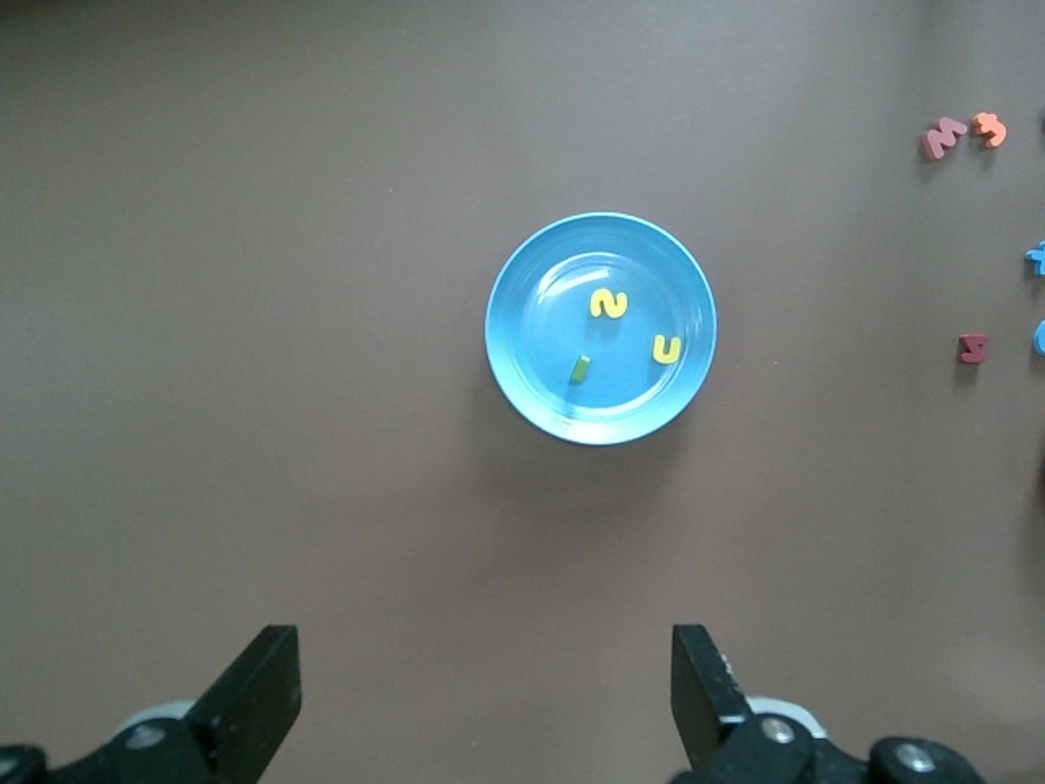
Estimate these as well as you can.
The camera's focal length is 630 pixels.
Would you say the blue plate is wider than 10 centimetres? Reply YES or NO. YES
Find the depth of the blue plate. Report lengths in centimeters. 56.0
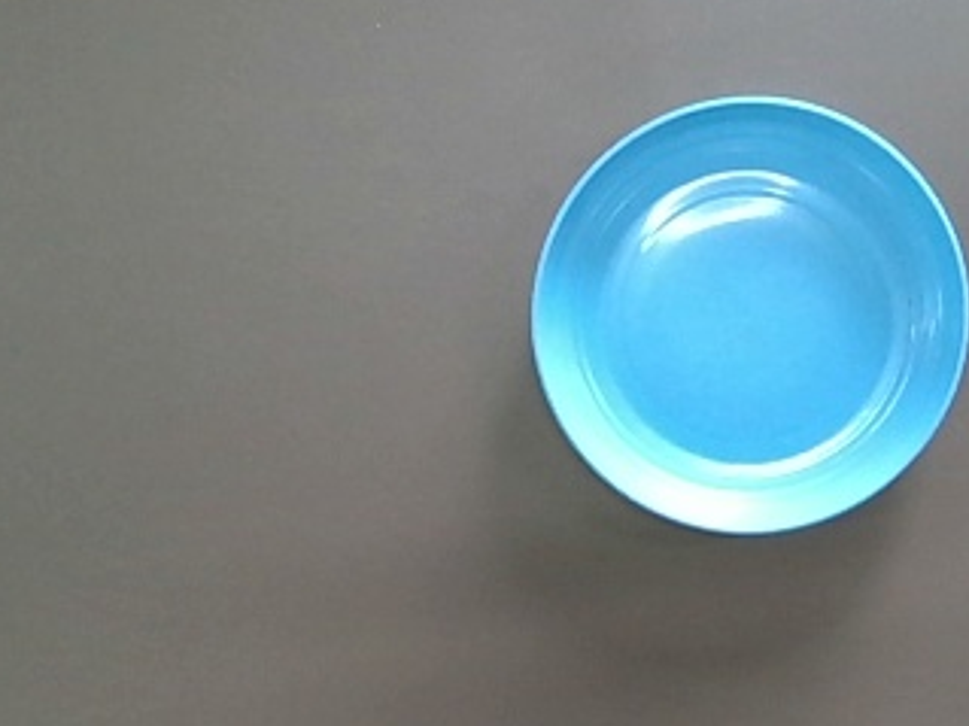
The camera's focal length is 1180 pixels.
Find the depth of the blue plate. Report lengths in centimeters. 54.9
